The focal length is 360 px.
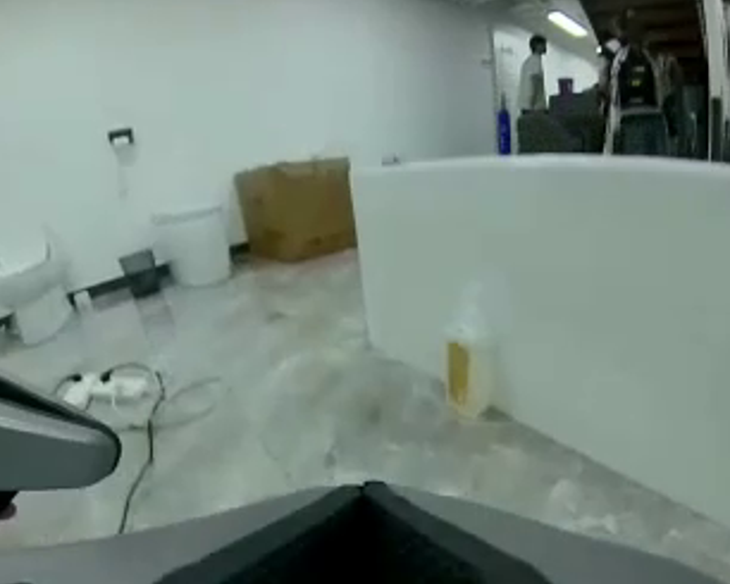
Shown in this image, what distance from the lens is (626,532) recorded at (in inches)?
18.50

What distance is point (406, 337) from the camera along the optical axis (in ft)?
3.427

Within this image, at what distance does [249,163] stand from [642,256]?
2.770 metres

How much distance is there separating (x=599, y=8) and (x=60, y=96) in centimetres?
490.7

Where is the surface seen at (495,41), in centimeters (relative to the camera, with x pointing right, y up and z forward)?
(166.3, 323.5, 398.4)

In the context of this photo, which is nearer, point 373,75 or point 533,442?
point 533,442

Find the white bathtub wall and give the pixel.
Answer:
(721, 318)

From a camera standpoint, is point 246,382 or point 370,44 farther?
point 370,44

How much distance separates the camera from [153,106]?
2.175 meters

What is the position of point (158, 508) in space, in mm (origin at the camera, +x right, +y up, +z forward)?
(-444, -463, 635)

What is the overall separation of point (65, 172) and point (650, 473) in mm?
3115

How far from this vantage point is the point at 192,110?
2.338 metres

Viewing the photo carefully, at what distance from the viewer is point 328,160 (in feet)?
7.490

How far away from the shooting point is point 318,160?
223.8 cm

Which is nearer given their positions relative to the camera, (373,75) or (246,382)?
(246,382)

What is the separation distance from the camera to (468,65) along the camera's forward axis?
12.545ft

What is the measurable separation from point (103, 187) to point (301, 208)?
55.26 inches

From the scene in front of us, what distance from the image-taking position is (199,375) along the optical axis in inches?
44.81

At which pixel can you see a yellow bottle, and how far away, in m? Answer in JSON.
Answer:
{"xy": [461, 363], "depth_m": 0.781}
